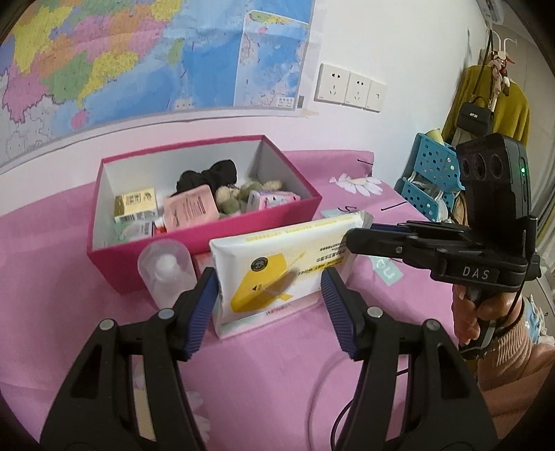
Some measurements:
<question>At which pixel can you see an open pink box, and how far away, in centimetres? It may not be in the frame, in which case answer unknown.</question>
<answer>x=204, y=246, 22.2 centimetres</answer>
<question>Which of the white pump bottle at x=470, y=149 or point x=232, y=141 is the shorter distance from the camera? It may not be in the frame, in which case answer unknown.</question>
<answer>unknown</answer>
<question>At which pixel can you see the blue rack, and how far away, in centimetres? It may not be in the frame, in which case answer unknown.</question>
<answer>x=430, y=183, 70.0 centimetres</answer>
